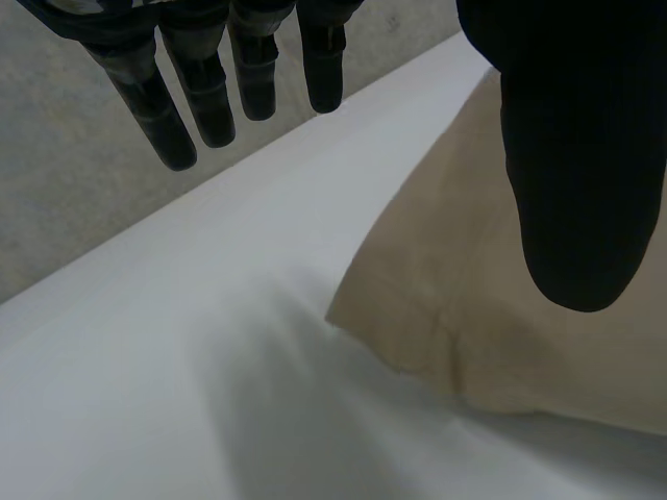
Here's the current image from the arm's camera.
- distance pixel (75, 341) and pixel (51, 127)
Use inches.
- 11.9 in.
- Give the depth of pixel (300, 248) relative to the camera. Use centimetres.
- 34.2 cm.
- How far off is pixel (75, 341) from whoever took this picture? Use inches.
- 14.5 in.
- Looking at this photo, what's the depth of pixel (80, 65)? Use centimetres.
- 50.3 cm.
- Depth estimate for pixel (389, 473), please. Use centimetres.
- 16.5 cm.
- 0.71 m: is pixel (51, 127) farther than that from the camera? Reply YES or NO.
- NO.
